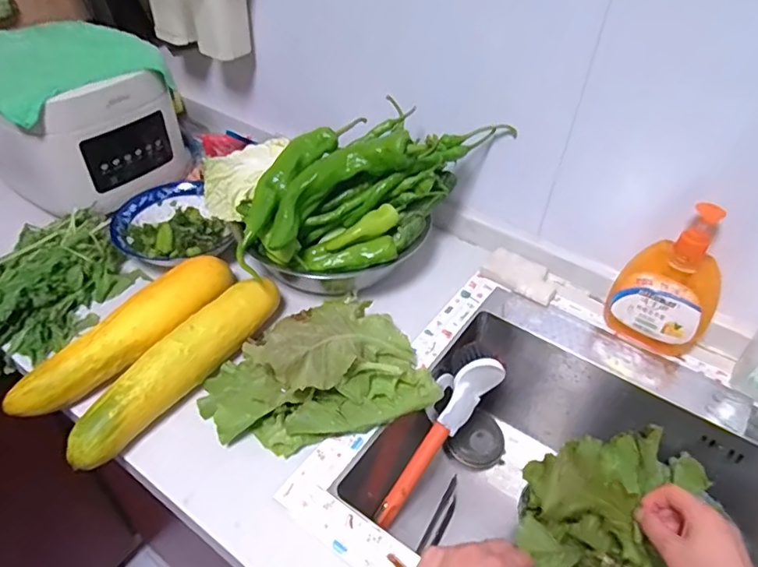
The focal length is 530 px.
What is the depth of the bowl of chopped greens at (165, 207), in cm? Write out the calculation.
Endpoints: (110, 237), (233, 237)
True size ≈ 17.1 cm
Size in pixels = 233 - 110 = 123 px
Depth = focal length * true size / size in pixels = 530 * 17.1 / 123 = 73.7 cm
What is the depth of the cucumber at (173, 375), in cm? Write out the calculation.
Endpoints: (66, 458), (273, 283)
True size ≈ 29.1 cm
Size in pixels = sqrt((273 - 66)^2 + (458 - 283)^2) = 271 px
Depth = focal length * true size / size in pixels = 530 * 29.1 / 271 = 56.9 cm
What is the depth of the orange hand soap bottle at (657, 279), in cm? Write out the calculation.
Endpoints: (714, 203), (641, 345)
True size ≈ 18.2 cm
Size in pixels = sqrt((714 - 641)^2 + (345 - 203)^2) = 160 px
Depth = focal length * true size / size in pixels = 530 * 18.2 / 160 = 60.3 cm
